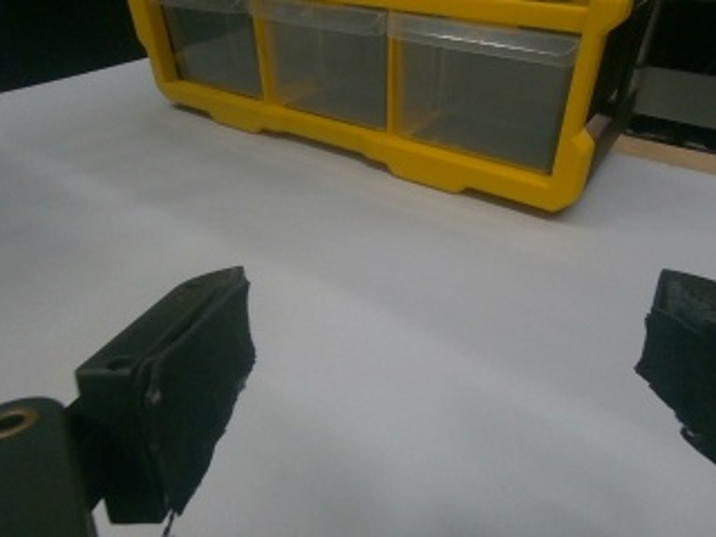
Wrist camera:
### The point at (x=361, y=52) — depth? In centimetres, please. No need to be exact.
33

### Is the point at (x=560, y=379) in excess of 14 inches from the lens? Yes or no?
No.

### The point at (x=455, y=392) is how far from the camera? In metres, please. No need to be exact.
0.19

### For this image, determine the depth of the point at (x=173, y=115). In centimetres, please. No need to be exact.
46

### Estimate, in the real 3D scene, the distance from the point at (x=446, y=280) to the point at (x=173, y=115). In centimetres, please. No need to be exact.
33

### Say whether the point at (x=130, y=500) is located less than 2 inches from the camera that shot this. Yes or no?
No.

